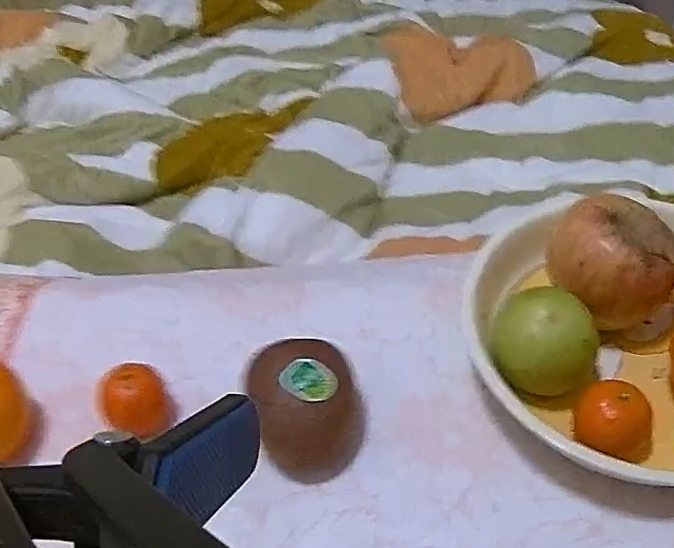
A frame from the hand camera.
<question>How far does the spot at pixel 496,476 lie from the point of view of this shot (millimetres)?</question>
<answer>The spot at pixel 496,476 sits 309 millimetres from the camera.</answer>
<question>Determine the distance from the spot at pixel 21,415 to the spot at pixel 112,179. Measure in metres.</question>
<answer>Straight-line distance, the spot at pixel 21,415 to the spot at pixel 112,179: 0.516 metres.</answer>
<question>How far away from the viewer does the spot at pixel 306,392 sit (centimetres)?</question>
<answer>The spot at pixel 306,392 is at a depth of 30.5 centimetres.</answer>
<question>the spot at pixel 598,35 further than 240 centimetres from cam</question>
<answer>no</answer>
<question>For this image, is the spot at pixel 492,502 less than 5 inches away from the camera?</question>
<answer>no</answer>
